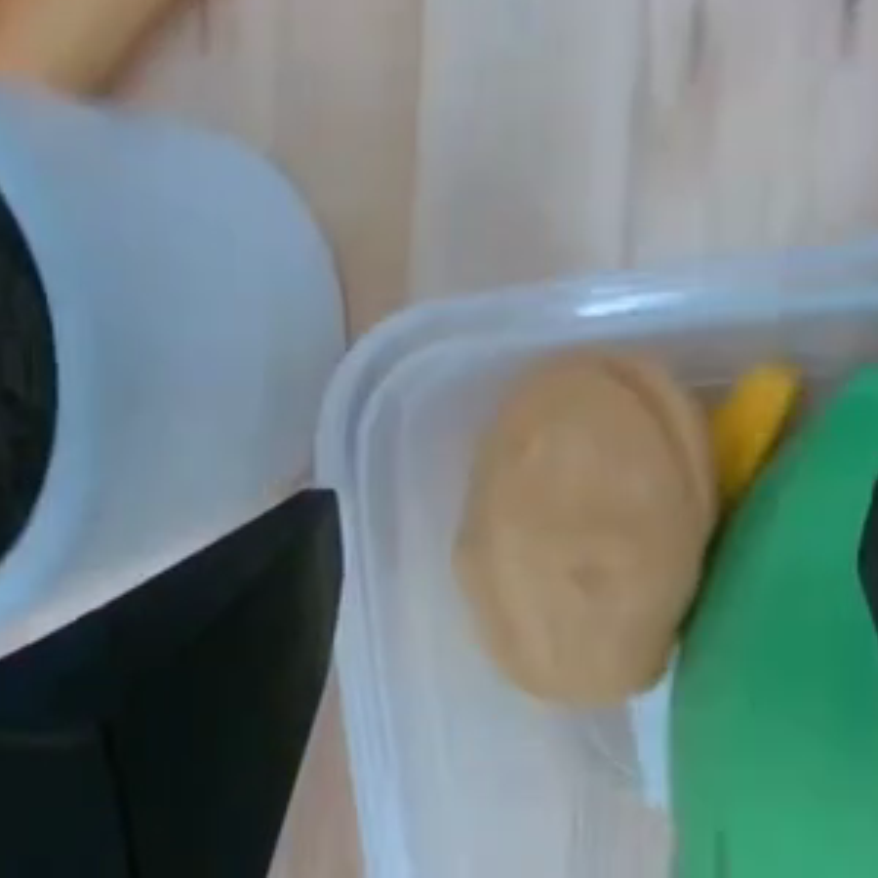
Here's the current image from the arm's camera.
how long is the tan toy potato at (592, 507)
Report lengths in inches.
2.3 inches
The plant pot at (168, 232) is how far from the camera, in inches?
6.1 inches
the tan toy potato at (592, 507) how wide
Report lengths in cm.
3.8 centimetres
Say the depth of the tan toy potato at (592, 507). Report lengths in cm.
14.5 centimetres
